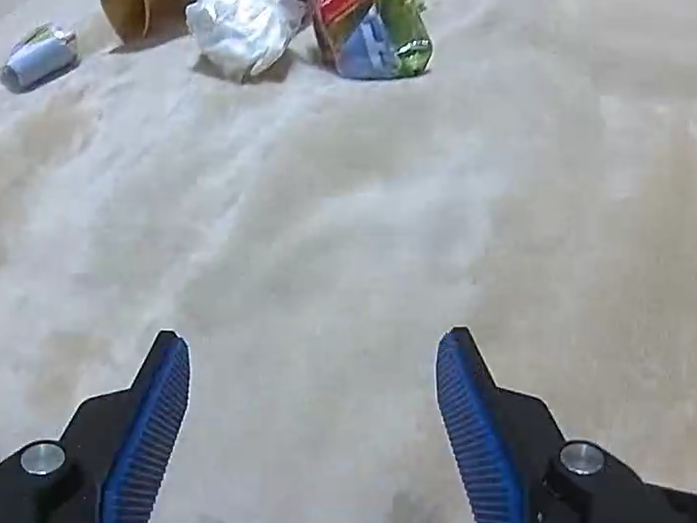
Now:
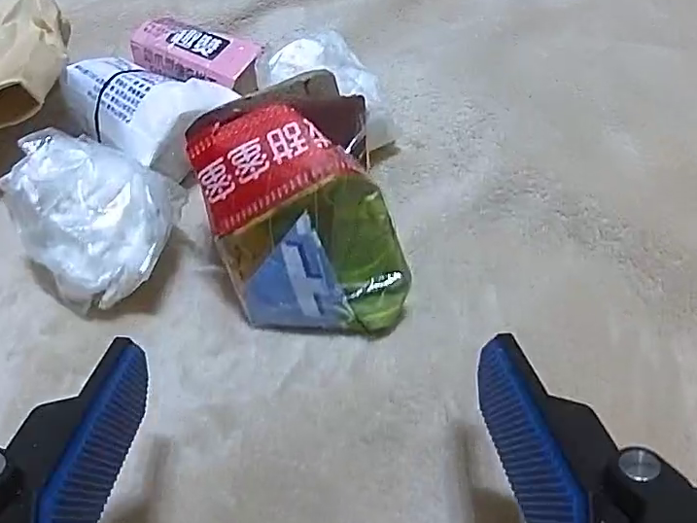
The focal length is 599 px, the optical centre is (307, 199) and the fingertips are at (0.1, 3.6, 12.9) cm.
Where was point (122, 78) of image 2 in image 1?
out of view
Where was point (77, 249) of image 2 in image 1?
[239, 39]
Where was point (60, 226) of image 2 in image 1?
[230, 27]
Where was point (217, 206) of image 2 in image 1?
[324, 8]
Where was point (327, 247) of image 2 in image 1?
[387, 26]
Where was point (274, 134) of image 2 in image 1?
out of view
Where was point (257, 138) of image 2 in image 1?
out of view
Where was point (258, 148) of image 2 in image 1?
out of view
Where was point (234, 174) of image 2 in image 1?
out of view
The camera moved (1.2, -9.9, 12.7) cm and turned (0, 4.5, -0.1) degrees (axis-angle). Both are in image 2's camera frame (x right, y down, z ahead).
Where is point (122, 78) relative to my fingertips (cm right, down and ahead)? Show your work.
Match in image 1: out of view, so can't triangulate
Depth by eye ≈ 22.8 cm
Right of the camera ≈ -7.4 cm
Down from the camera ≈ -4.9 cm
Offset = (right, down, depth) - fingertips = (-7.4, -4.9, 22.8) - (0.1, 3.6, 12.9) = (-7.5, -8.5, 9.9) cm
Between the fingers? no
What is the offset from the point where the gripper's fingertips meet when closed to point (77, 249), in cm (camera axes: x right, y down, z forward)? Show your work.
Match in image 1: (239, 39)
Lens distortion: small
Without the rotation = (239, 39) rotated by (0, -4.5, 0.1) degrees = (191, 37)
Parallax in y = 37 - 249 = -212 px
Pixels from centre = 37 - 199 = -162 px
Depth = (focal length × move down - pixels from centre × move ahead) / parallax = (599 × (-9.9) - (-162) × 12.7) / (-212) = (-5930.1 - (-2057.4)) / (-212) = -3872.7 / (-212) = 18.3 cm
Right of the camera ≈ -7.4 cm
Down from the camera ≈ 1.6 cm
Offset = (right, down, depth) - fingertips = (-7.4, 1.6, 18.3) - (0.1, 3.6, 12.9) = (-7.5, -2.0, 5.4) cm
Between the fingers? no
